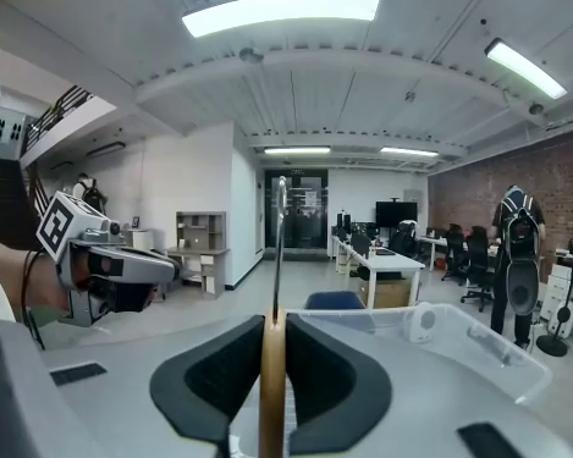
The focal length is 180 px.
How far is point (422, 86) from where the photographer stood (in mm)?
1626

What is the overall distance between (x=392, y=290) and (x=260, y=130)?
3.305 meters

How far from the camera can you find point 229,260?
286.9 cm

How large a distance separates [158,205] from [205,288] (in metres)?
1.746

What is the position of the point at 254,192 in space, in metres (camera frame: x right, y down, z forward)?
(-0.727, -0.842, 4.124)

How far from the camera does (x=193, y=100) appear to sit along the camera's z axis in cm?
207.0

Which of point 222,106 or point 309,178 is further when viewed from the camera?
point 309,178

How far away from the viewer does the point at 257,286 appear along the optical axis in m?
3.144

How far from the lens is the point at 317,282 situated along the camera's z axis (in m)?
3.378

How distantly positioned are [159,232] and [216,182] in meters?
1.420

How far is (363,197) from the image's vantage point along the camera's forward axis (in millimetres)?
4820

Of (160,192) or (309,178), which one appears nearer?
(160,192)

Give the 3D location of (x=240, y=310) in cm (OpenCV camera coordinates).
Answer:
(-61.1, 109.1, 228.5)

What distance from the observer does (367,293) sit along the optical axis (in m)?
1.858

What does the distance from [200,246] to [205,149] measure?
1614 mm

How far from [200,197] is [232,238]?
34.08 inches

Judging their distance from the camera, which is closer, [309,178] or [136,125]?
[136,125]

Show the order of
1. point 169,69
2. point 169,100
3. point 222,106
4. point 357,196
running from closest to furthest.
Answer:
point 169,69 → point 169,100 → point 222,106 → point 357,196

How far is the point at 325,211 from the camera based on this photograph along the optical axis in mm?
4958

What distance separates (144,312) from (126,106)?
2.657 meters

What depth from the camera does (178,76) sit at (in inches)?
58.07

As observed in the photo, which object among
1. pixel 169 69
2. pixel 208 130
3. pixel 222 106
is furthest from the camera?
pixel 208 130

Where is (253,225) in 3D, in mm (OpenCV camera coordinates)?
(-748, -83, 4124)
